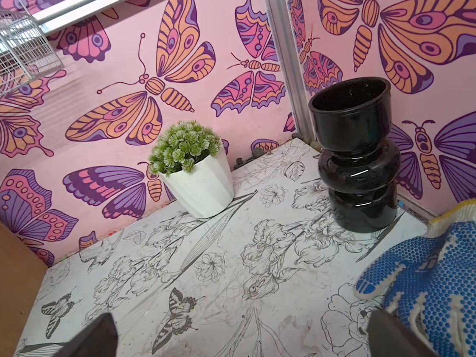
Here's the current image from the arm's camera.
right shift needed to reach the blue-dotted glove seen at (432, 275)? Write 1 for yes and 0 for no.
1

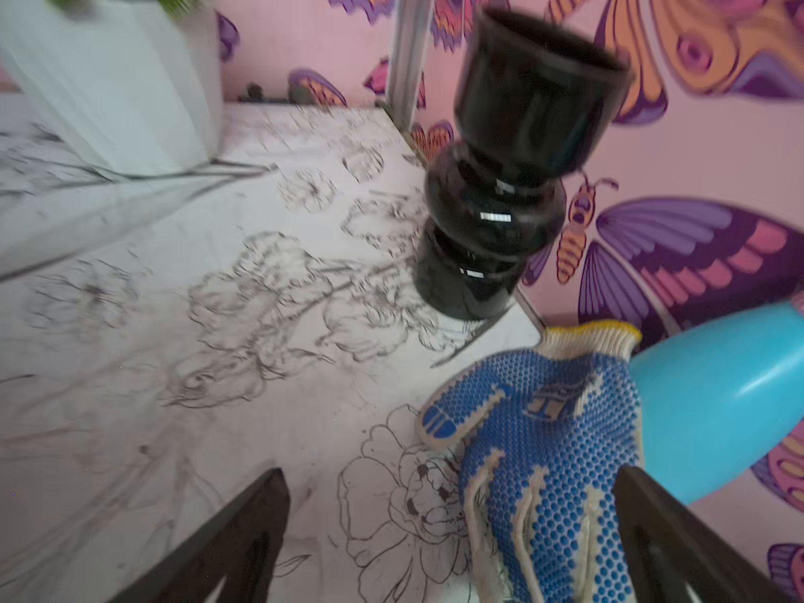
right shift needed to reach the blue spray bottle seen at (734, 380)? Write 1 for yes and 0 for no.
1

